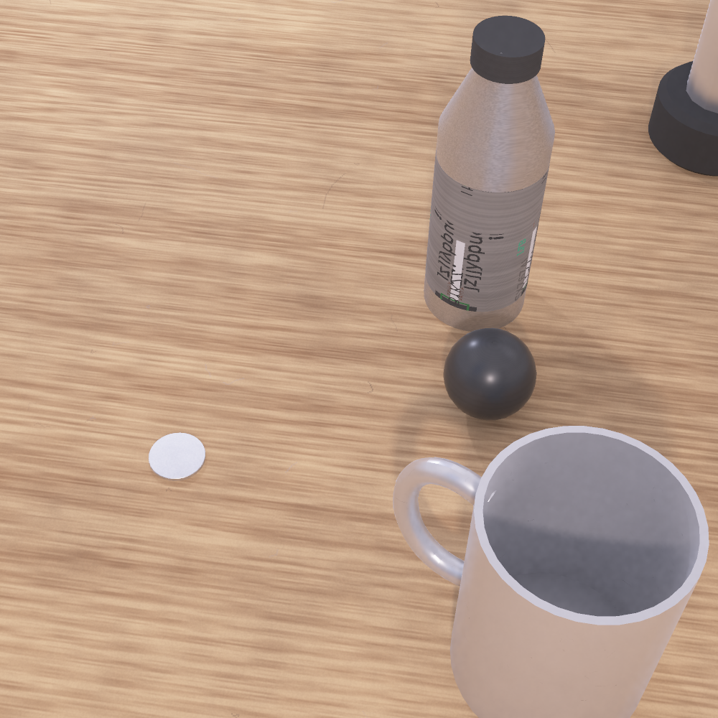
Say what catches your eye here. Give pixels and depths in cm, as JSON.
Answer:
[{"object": "mug", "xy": [574, 554], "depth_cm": 46.8}, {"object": "bottle", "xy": [490, 179], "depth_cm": 50.1}]

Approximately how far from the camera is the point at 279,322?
57.8 cm

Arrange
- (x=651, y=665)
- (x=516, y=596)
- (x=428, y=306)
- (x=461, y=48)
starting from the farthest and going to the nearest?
(x=461, y=48)
(x=428, y=306)
(x=651, y=665)
(x=516, y=596)

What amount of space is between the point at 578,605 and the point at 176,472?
0.185 meters

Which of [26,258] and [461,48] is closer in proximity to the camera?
[26,258]

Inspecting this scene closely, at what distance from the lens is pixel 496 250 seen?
533mm

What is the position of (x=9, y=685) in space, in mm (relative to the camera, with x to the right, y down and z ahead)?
(-137, 128, 451)

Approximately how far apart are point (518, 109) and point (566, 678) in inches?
9.21

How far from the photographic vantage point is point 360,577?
484mm

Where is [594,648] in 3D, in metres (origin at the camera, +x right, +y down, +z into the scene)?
(0.076, 0.094, 0.371)

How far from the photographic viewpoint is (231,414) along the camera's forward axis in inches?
21.24

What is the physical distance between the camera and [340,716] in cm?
44.5

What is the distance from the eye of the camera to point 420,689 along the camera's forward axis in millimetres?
453

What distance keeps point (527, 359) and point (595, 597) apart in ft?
0.360

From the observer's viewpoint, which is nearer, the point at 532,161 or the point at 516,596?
the point at 516,596

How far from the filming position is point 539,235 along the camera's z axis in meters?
0.623

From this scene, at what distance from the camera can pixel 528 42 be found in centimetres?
47.2

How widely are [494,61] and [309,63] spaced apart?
0.274 m
